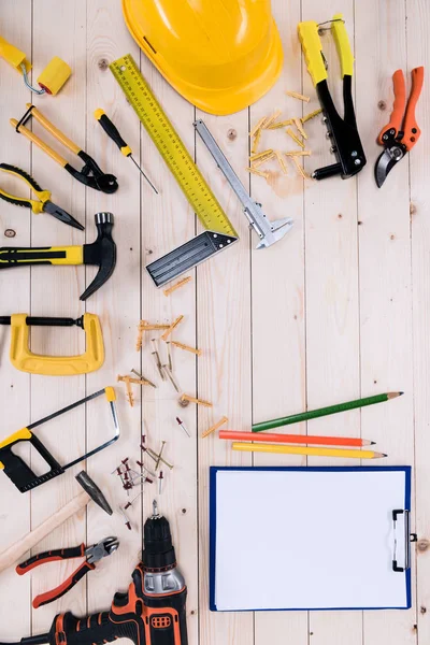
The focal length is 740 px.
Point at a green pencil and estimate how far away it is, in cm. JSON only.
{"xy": [324, 412], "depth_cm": 109.6}
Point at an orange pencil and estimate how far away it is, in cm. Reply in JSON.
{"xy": [295, 439], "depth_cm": 109.5}
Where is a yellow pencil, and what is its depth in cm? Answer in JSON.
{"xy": [305, 450], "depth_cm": 109.4}
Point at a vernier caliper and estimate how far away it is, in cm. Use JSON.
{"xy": [247, 203], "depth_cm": 109.3}
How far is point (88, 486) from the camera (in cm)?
108.3
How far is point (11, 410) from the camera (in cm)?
110.0
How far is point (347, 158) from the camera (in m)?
1.079
